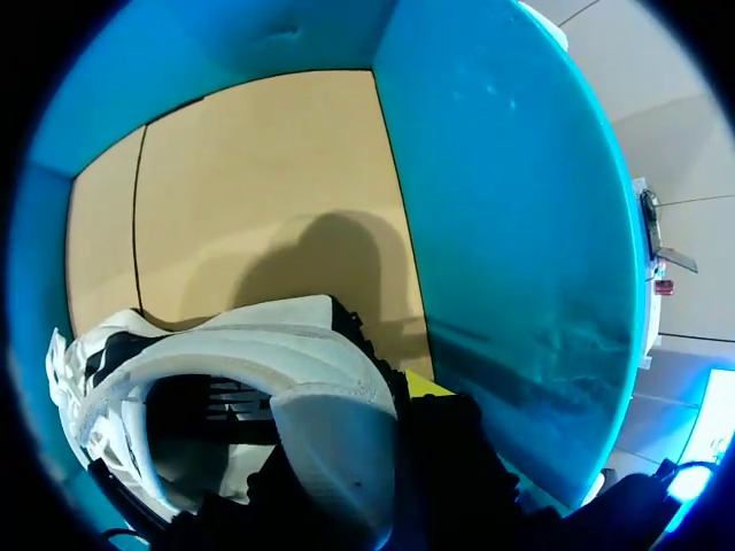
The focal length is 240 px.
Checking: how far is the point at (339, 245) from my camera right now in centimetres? 14.8 cm
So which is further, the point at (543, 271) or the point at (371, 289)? the point at (371, 289)
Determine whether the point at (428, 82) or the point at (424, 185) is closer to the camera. the point at (428, 82)
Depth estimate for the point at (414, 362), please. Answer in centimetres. 16.2 cm
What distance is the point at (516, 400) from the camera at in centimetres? 8.4 cm
